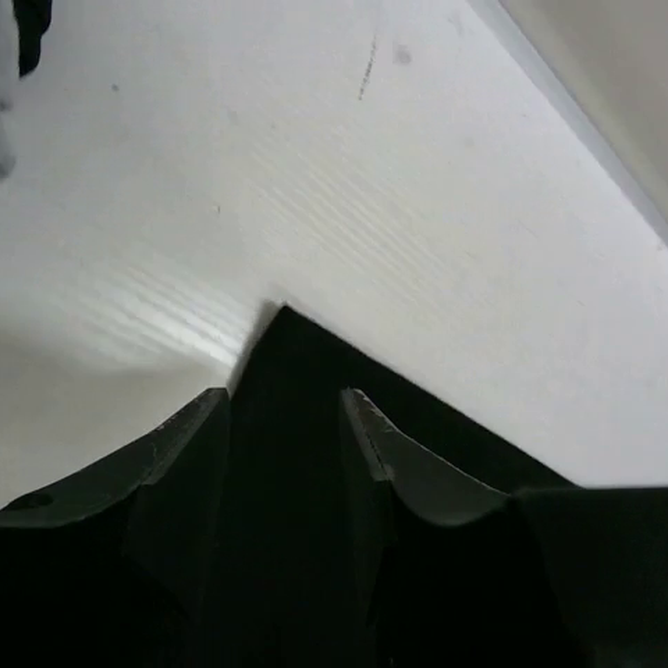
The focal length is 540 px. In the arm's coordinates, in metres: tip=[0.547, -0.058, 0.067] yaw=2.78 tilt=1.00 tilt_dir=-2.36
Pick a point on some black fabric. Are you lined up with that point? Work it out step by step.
Black fabric: pixel (283, 601)
Where the gripper would land if lowered vertically: (216, 389)
Gap right in the image ≈ 0.027 m
Gap up in the image ≈ -0.084 m
Image right, in the arm's axes = (cos(yaw), sin(yaw)) = (cos(2.78), sin(2.78)) = (-0.935, 0.354)
Image up, in the arm's axes = (-sin(yaw), cos(yaw)) = (-0.354, -0.935)
Move = gap right × image right + gap up × image up = 0.027 × (-0.935, 0.354) + (-0.084) × (-0.354, -0.935) = (0.004, 0.088) m
Goal = tip + move = (0.547, -0.058) + (0.004, 0.088) = (0.551, 0.030) m
Length of the move = √(0.004² + 0.088²) = 0.088 m
Lined up (within 0.02 m)? 0.088 ≥ 0.02, so no
